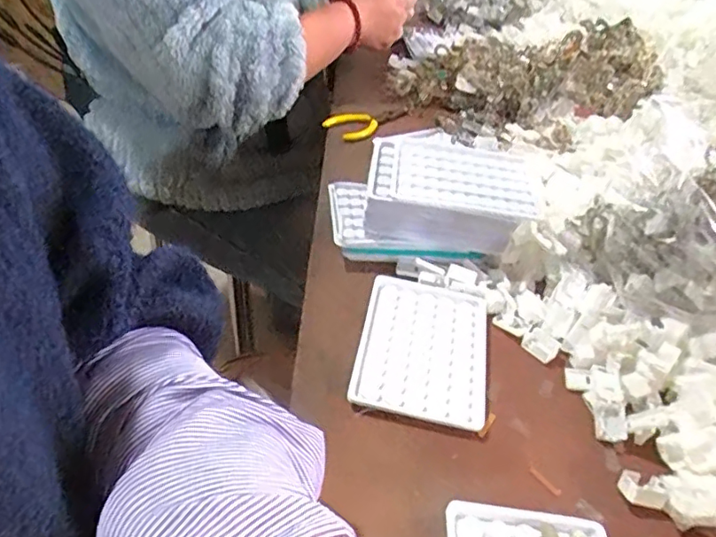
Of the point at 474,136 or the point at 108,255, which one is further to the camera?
the point at 474,136

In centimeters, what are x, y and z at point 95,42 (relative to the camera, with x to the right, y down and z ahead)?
(-35.3, -30.3, 76.2)

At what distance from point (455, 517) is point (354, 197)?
0.998ft

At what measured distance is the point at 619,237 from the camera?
466 millimetres

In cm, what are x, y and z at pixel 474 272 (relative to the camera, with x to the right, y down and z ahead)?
(10.0, 0.3, 48.7)

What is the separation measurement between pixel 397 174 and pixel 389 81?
37.6 cm

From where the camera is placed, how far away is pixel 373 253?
0.502 metres

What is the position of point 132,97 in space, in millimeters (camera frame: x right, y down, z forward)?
(-310, -235, 778)

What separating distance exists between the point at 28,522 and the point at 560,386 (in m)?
0.354

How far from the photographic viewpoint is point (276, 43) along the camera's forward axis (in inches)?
25.87

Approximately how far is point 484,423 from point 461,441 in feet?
0.071

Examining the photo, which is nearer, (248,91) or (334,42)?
(248,91)

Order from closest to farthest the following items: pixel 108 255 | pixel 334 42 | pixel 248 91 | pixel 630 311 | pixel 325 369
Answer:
pixel 108 255 < pixel 325 369 < pixel 630 311 < pixel 248 91 < pixel 334 42

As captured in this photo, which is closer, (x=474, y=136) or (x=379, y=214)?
(x=379, y=214)

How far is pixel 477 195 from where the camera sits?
0.487 meters

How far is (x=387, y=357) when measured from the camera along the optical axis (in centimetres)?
42.4

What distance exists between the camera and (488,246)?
49.1 cm

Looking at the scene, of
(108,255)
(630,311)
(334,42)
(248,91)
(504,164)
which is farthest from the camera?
(334,42)

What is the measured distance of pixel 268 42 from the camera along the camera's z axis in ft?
2.145

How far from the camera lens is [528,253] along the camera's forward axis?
512mm

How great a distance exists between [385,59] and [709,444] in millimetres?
665

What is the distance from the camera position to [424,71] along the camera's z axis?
82.2 centimetres

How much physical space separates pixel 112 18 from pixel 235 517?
60.4 centimetres
